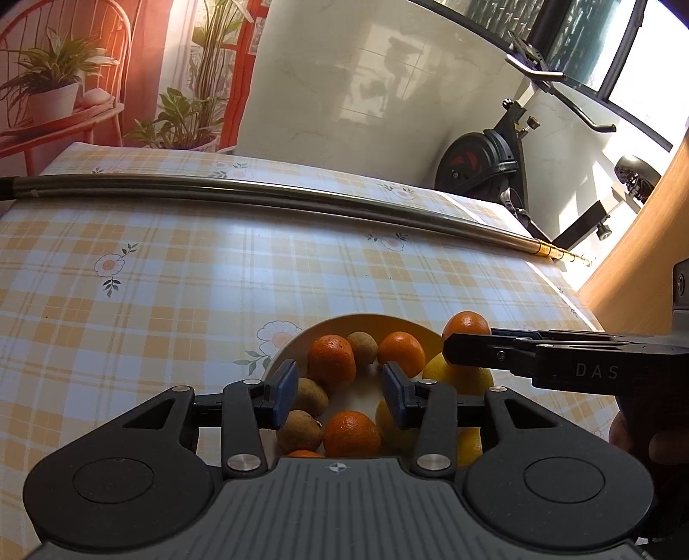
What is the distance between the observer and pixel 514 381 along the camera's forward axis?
0.29 metres

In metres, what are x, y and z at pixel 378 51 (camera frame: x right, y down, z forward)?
(0.173, -1.036, 1.092)

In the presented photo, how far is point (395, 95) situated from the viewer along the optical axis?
126.8 cm

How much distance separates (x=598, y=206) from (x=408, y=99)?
979mm

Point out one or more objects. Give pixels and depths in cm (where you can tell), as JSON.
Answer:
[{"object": "exercise bike", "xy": [495, 160], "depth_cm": 110.5}, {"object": "lemon", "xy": [464, 379], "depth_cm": 19.7}, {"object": "orange", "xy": [465, 325], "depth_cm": 18.5}, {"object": "bowl", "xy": [288, 351]}, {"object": "metal rod", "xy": [267, 196], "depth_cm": 35.5}, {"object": "table", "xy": [172, 276], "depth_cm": 25.8}]

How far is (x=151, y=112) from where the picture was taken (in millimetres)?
711

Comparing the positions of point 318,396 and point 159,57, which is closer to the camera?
point 318,396

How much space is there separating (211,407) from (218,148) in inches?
46.45

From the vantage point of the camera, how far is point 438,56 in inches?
44.32

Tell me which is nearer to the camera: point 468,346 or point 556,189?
point 468,346

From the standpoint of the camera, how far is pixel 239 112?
1.00 meters

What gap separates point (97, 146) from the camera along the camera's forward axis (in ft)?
1.26

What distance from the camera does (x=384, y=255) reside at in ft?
1.23

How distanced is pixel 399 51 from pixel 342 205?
1213mm

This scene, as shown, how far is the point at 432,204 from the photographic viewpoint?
0.53 m

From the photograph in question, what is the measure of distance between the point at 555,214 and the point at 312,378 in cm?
135.9

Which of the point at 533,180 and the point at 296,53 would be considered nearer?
the point at 296,53

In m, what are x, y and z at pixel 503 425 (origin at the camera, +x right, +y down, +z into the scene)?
(0.042, 0.034, 0.069)
